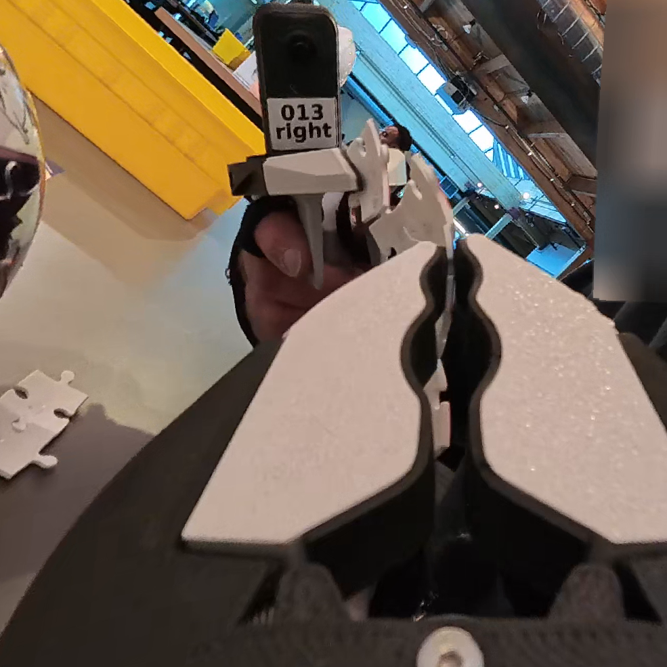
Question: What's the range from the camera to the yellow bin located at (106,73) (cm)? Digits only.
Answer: 54.8

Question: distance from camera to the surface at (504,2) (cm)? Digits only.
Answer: 374.0

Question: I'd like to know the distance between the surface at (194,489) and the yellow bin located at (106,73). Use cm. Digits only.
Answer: 57.1

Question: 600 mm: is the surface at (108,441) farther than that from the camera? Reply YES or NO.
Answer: NO

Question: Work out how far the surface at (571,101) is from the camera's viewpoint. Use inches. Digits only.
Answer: 155.8

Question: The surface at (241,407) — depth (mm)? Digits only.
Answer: 87

